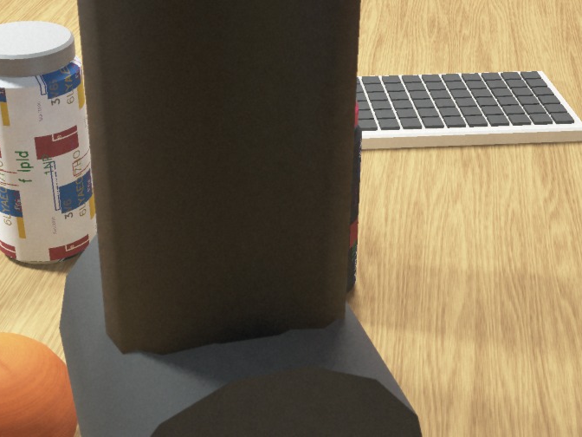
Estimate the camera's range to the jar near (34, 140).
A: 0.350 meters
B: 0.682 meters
B

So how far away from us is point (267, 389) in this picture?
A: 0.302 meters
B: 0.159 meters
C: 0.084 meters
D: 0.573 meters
A

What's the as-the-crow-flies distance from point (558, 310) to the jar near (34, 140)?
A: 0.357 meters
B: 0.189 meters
A

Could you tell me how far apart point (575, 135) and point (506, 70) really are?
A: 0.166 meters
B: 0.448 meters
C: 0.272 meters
A

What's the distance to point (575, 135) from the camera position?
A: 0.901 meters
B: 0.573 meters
A

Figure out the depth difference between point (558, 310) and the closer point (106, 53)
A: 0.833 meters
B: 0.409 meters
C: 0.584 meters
B

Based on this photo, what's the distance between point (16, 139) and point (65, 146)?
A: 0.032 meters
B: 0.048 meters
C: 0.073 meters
A

